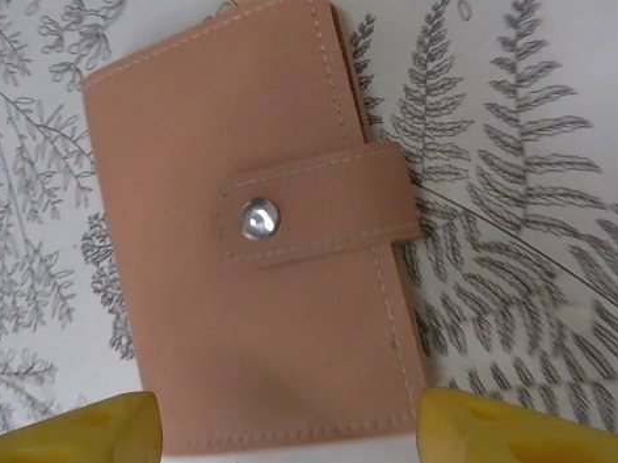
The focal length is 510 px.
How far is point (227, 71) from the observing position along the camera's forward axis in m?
0.124

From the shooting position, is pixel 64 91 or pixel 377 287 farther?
pixel 64 91

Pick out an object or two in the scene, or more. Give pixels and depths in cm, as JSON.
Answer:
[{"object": "silver stud", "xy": [260, 221], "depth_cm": 11.7}]

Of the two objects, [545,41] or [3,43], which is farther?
[3,43]

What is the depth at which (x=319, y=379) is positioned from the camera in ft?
0.402

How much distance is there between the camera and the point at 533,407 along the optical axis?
4.65 inches

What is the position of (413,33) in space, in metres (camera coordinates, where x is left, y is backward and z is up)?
(-0.026, -0.125, 0.049)

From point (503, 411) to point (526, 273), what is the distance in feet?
0.151

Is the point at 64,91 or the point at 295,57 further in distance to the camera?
the point at 64,91

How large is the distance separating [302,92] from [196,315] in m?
0.062

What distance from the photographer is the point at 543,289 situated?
0.117 metres

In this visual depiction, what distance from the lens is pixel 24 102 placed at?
6.64 inches

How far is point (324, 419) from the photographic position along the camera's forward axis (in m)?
0.123

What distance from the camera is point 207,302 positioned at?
0.129 meters

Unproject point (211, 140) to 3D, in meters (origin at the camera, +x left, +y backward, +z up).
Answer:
(0.024, -0.124, 0.022)

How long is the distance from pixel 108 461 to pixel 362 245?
66 mm

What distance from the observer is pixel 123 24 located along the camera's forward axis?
15.4 cm

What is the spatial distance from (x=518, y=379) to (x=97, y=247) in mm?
125
